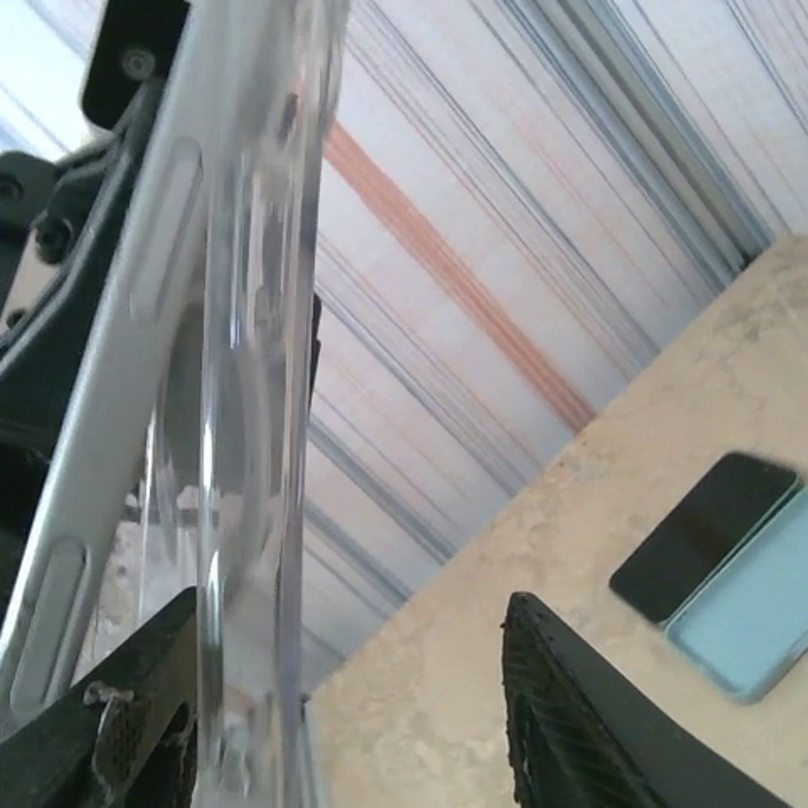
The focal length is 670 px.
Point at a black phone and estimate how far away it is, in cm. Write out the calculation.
Position in the image: (741, 492)
Endpoints: (629, 603), (771, 462)
Size in pixels = √((771 - 629)² + (603 - 462)²) = 200 px
Physical size ≈ 14.6 cm
Depth = focal length × physical size / size in pixels = 670 × 14.6 / 200 = 48.9 cm
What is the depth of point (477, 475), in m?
0.768
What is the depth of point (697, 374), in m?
0.632
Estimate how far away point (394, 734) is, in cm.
58.1
